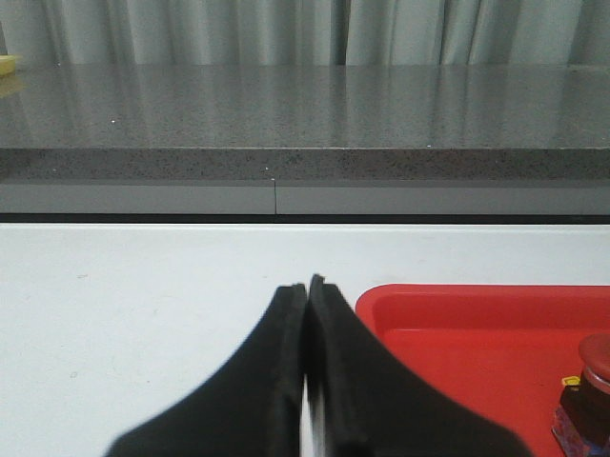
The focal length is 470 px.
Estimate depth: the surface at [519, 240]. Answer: 53.2 cm
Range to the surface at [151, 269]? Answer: 48.3 cm
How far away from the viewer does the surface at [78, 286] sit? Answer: 45.8 cm
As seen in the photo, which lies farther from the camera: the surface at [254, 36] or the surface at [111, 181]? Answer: The surface at [254, 36]
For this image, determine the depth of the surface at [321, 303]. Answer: 10.8 cm
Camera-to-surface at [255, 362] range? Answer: 8.2 cm
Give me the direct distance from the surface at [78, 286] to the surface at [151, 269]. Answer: 6.8 cm
